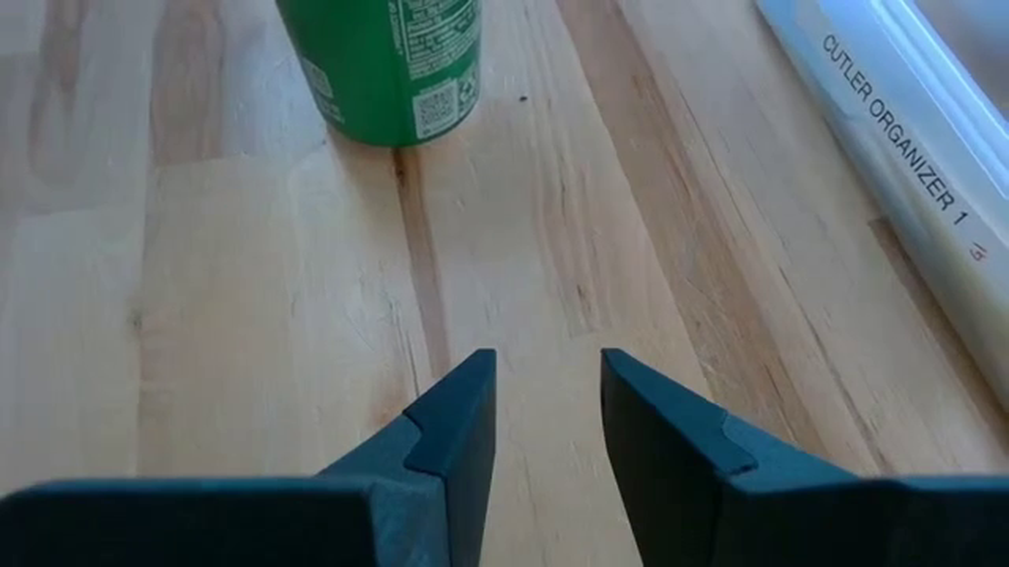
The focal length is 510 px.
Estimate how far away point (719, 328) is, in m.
0.175
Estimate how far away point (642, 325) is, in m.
0.174
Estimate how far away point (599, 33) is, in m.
0.230
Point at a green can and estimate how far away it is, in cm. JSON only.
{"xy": [387, 49], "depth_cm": 15.0}
